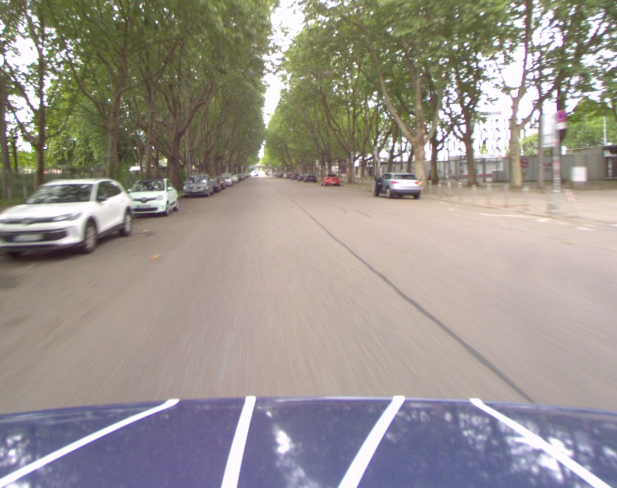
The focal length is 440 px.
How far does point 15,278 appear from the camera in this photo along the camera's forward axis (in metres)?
7.39

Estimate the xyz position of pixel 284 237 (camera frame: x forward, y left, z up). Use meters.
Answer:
(11.62, 0.74, 0.20)

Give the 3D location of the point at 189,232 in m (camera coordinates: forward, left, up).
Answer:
(12.78, 3.65, 0.34)

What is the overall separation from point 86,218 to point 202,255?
2575mm

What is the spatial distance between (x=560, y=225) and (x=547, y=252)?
6210 mm

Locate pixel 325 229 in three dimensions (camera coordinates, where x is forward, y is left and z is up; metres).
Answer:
(12.95, -0.35, 0.46)

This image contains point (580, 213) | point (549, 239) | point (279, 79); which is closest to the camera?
point (549, 239)

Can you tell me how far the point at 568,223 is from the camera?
1584 centimetres

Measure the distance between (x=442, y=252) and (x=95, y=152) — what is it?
6499cm

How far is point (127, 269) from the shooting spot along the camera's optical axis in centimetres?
793

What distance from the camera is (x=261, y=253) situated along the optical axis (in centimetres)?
937

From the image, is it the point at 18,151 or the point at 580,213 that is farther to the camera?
the point at 18,151

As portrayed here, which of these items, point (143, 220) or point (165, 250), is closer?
point (165, 250)

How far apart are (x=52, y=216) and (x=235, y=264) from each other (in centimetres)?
387

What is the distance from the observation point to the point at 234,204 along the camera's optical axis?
75.3 feet

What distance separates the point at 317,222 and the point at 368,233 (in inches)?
115

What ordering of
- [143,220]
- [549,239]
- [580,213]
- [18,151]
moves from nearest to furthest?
[549,239], [143,220], [580,213], [18,151]

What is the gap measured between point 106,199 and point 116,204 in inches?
21.8

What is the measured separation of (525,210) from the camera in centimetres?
1900

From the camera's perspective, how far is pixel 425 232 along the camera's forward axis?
12.5 metres

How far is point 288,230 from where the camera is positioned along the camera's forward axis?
1274 centimetres

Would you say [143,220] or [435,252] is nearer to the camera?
[435,252]

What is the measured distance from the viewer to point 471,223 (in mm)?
15188
